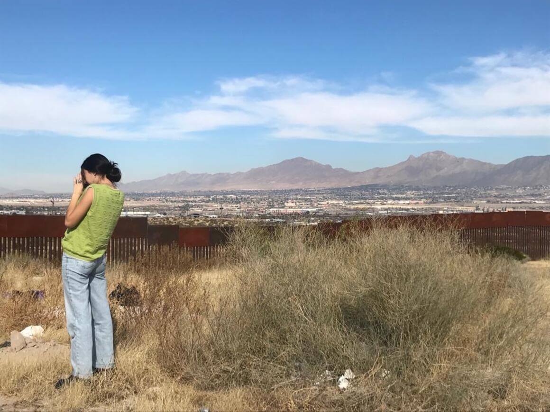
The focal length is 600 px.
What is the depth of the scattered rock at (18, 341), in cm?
666.0
